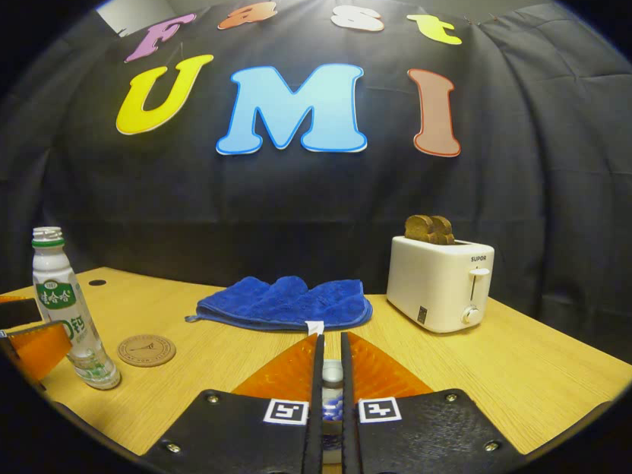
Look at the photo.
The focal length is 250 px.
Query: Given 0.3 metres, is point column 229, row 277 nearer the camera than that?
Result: no
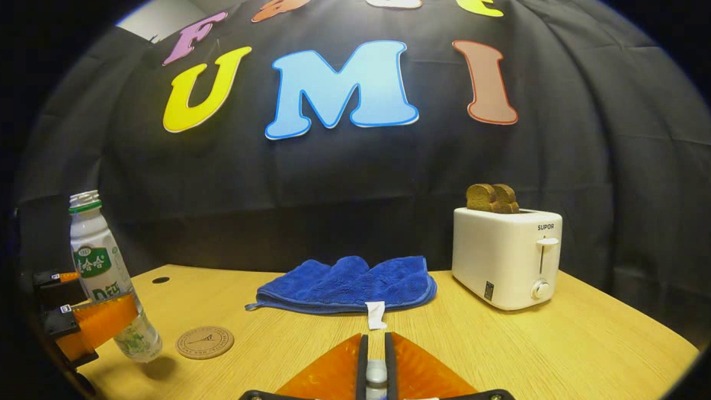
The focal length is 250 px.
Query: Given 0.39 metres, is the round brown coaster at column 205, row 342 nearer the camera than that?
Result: yes
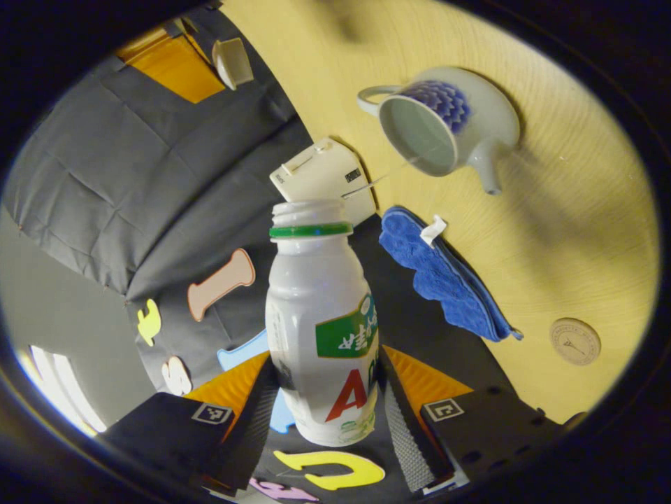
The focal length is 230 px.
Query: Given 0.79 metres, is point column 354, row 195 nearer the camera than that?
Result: yes
